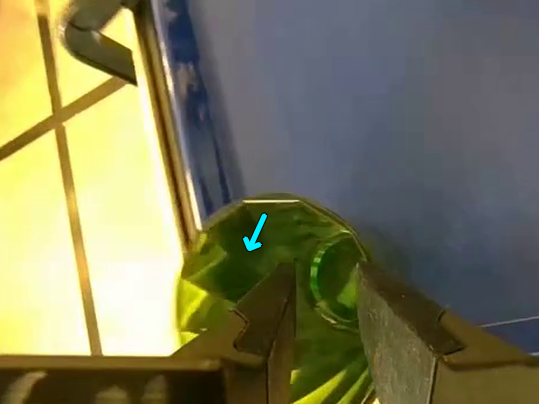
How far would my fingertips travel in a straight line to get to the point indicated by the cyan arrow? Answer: 5.5cm
